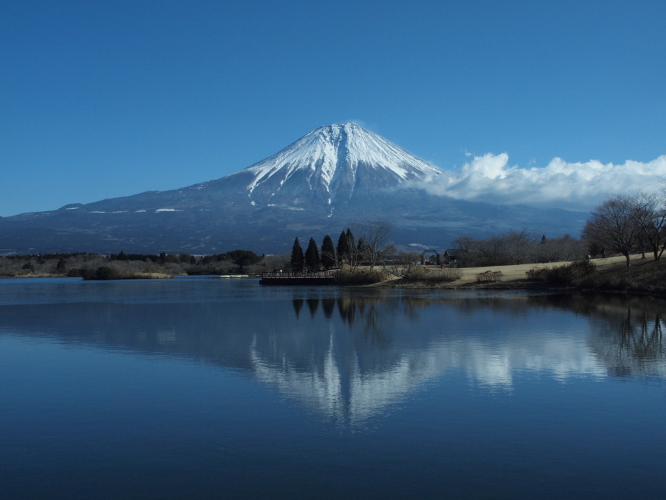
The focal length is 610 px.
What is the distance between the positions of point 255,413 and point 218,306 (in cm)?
2097

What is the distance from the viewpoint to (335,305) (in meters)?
29.6

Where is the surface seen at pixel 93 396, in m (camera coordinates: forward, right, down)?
(10.19, -3.98, 2.43)

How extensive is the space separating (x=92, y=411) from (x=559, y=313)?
1830 cm

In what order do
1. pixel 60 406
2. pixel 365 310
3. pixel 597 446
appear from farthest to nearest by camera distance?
pixel 365 310 → pixel 60 406 → pixel 597 446

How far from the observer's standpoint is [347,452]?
23.5ft

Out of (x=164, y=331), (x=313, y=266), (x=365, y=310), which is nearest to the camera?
(x=164, y=331)

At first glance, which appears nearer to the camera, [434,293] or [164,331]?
[164,331]

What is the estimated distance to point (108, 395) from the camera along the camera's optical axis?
10219 mm

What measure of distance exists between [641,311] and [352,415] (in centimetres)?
1812

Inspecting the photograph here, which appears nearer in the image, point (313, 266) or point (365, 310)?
point (365, 310)

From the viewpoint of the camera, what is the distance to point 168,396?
33.2 ft

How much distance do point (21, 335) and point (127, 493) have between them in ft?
47.0

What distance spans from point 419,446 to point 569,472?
168cm

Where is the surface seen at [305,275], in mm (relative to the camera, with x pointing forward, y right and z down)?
(60094, -2710, 2519)

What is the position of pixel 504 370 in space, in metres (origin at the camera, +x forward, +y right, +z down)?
(11.80, 3.30, 2.32)

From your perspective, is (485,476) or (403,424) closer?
(485,476)

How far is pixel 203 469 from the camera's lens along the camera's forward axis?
6.68 metres

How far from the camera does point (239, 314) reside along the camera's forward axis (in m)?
24.9

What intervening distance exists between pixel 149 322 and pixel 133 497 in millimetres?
16287

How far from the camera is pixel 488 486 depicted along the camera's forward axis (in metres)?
6.16

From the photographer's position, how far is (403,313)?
2436cm

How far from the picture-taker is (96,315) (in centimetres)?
2495
